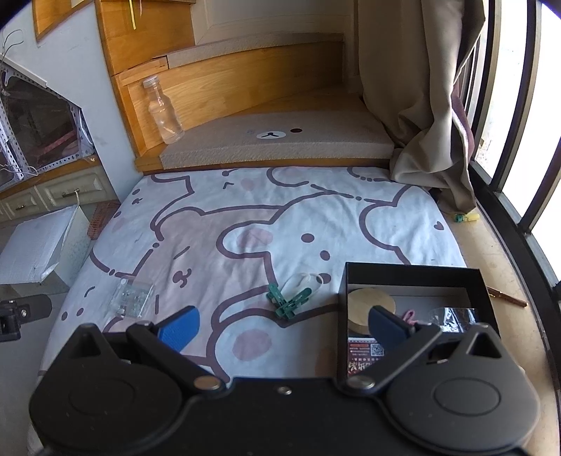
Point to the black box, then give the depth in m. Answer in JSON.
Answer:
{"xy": [413, 277], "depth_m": 0.307}

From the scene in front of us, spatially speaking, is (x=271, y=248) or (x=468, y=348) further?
(x=271, y=248)

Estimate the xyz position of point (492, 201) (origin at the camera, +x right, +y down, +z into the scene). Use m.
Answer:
(0.432, -0.087, 0.416)

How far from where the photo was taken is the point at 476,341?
0.221ft

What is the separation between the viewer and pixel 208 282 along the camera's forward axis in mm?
368

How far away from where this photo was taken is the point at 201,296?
0.35 meters

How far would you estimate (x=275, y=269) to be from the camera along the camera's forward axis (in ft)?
1.25

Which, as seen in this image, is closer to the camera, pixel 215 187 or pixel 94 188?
pixel 215 187

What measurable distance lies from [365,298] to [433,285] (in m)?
0.10

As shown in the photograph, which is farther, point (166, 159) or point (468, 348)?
point (166, 159)

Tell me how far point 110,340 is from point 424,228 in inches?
18.86

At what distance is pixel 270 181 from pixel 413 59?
0.42m

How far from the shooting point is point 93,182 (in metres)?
0.68

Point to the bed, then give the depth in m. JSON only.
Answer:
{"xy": [245, 217], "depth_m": 0.463}

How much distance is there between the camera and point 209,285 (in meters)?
0.36

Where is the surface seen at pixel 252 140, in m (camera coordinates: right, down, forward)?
(-0.076, -0.231, 0.552)

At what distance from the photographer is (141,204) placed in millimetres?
524

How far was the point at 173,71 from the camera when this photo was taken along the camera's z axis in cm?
50.4

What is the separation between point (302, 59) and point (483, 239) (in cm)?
77.6
